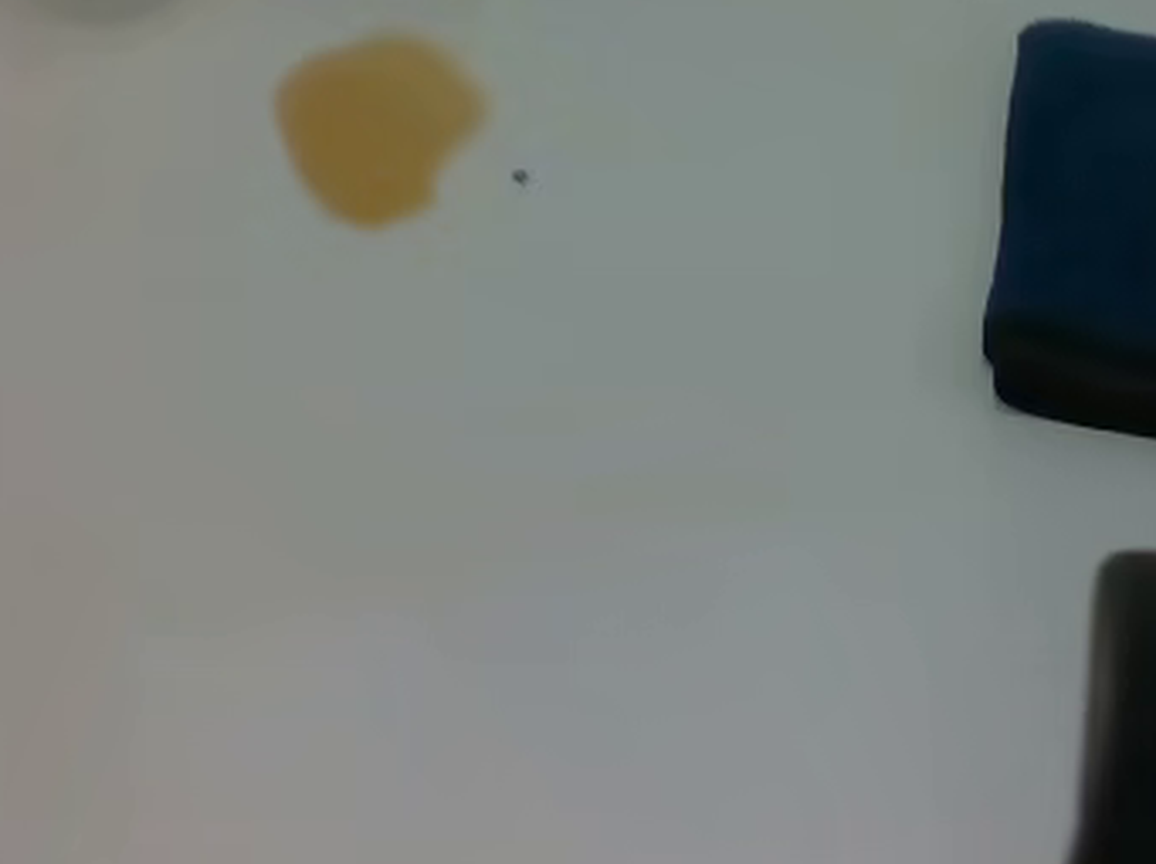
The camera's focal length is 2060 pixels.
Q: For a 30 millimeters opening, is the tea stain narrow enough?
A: no
